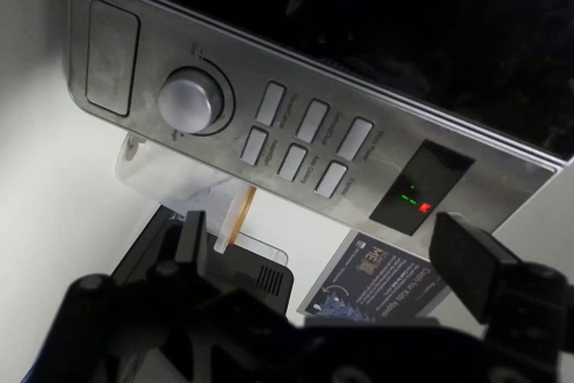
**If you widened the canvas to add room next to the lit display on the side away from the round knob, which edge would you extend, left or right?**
right

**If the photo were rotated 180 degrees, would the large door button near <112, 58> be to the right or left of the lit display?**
right

